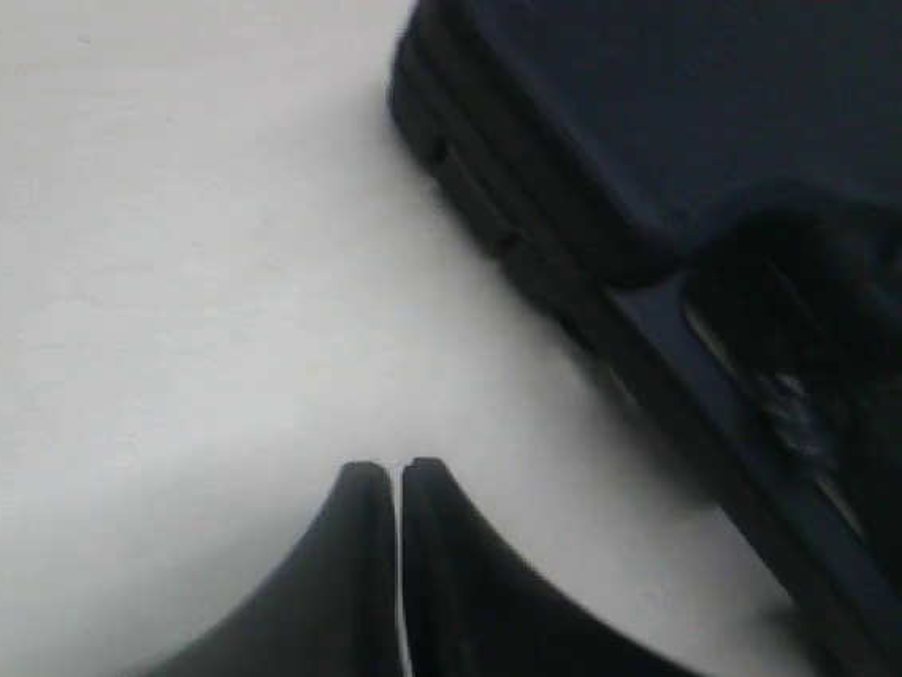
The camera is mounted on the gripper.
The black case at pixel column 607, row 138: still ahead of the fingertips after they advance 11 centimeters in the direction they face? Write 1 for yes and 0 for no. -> 0
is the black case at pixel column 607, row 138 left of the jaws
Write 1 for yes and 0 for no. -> 0
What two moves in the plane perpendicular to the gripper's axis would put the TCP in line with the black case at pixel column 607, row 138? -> 4.4 centimeters right, 5.5 centimeters up
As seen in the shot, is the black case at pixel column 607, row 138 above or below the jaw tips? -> above
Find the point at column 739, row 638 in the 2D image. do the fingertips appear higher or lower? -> higher
